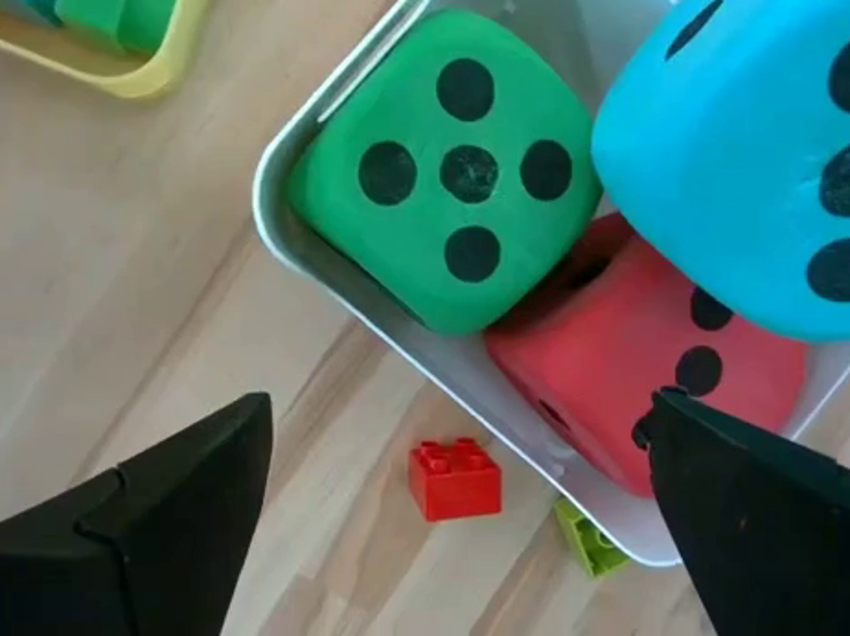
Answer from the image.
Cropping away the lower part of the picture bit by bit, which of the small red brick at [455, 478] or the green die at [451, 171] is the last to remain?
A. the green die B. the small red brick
A. the green die
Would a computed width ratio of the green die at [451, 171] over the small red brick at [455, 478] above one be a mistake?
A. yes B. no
B. no
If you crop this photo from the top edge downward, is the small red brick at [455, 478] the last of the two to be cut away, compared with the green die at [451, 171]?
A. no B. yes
B. yes
